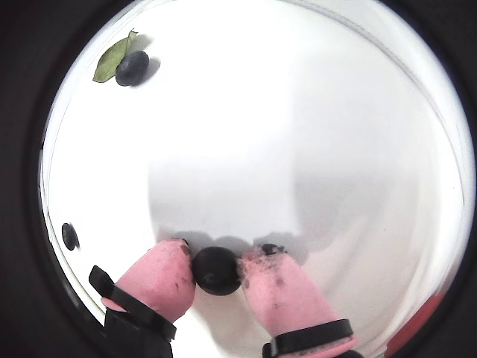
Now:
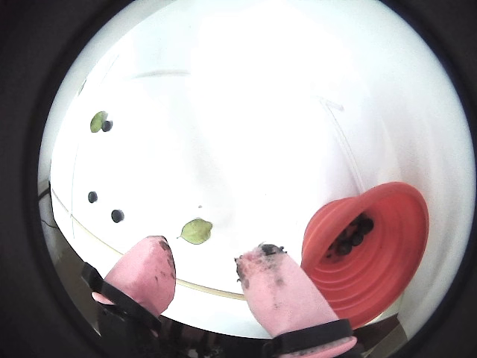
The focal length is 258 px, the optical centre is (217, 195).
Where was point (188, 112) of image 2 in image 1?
out of view
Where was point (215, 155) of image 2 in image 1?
out of view
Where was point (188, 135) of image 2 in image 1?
out of view
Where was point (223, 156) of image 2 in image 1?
out of view
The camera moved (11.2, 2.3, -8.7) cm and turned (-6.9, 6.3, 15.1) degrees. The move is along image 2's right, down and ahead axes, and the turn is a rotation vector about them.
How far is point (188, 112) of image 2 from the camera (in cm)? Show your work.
Match in image 1: out of view, so can't triangulate
Depth by eye ≈ 15.5 cm
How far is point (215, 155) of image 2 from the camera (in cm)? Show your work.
Match in image 1: out of view, so can't triangulate
Depth by eye ≈ 15.8 cm
